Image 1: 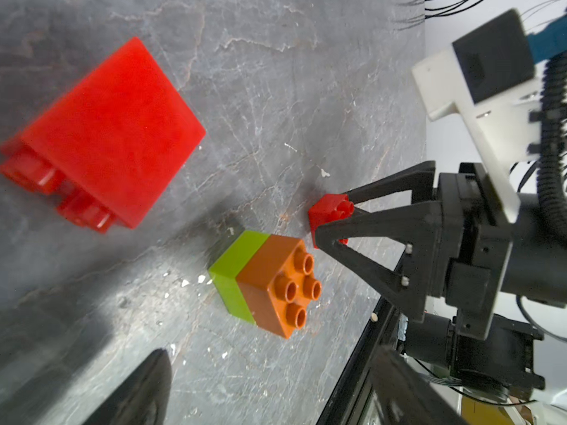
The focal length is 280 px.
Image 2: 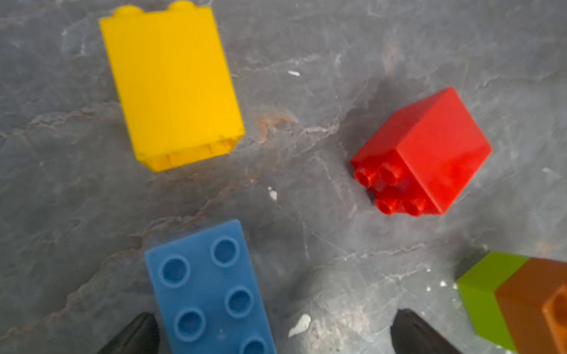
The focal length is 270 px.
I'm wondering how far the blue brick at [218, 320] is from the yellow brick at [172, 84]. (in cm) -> It comes to 6.7 cm.
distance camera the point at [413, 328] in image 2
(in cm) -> Its depth is about 8.4 cm.
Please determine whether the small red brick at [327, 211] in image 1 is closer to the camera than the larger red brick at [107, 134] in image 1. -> nope
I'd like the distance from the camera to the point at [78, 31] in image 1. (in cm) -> The camera is 8.5 cm from the point at [78, 31] in image 1.
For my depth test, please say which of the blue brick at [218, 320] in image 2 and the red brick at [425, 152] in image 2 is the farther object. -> the red brick
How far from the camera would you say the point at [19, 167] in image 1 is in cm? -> Around 5.8 cm.
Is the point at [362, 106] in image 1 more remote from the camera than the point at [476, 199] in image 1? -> yep
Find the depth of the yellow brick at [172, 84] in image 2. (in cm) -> That's 8.0 cm.
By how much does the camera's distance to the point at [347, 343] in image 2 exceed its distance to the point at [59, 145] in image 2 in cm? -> Depth difference is 2.8 cm.
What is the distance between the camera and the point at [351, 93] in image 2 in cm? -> 13.6 cm, roughly.
